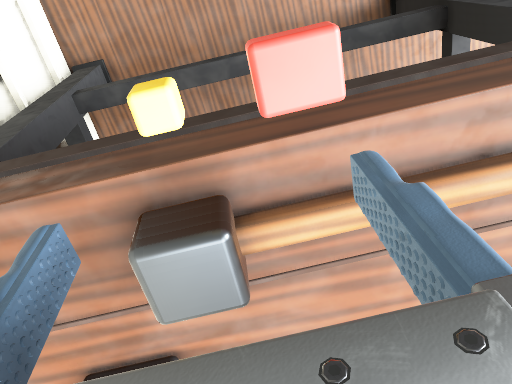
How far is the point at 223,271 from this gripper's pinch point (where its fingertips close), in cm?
13.9

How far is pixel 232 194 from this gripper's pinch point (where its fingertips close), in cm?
16.9

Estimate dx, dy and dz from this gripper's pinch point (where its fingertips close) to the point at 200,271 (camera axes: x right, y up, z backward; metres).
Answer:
(-0.022, -0.049, -0.127)

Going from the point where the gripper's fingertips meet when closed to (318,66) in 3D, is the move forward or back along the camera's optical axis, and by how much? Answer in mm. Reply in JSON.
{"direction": "forward", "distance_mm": 101}

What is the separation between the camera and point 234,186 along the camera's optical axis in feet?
1.045

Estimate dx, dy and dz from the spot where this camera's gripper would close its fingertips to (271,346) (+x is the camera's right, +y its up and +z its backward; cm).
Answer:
(2.0, -1.9, 8.8)

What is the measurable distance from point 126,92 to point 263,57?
0.604 meters

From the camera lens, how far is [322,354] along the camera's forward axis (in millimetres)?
62

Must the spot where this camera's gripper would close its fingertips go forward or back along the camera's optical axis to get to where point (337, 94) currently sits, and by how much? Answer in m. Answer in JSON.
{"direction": "forward", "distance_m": 0.111}

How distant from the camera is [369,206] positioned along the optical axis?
0.439ft

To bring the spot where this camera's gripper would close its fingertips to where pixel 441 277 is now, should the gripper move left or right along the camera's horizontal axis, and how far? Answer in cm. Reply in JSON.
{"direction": "right", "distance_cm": 5.9}

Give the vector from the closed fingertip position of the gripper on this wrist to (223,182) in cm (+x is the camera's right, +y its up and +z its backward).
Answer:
(-0.8, 1.5, -16.2)

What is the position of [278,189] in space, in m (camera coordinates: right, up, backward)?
(0.018, 0.002, -0.324)

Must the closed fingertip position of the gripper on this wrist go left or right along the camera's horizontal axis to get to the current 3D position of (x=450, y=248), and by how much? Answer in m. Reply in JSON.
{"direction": "right", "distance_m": 0.063}

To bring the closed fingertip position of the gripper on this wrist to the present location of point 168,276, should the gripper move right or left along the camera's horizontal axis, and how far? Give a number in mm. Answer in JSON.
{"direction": "left", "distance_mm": 44}

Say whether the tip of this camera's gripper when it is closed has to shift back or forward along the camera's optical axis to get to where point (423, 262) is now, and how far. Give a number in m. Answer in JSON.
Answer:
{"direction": "back", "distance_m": 0.057}

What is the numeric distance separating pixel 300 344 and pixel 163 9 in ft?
3.366

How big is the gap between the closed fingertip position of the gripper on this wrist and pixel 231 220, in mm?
141

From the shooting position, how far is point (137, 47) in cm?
98.6

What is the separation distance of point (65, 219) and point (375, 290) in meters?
0.289
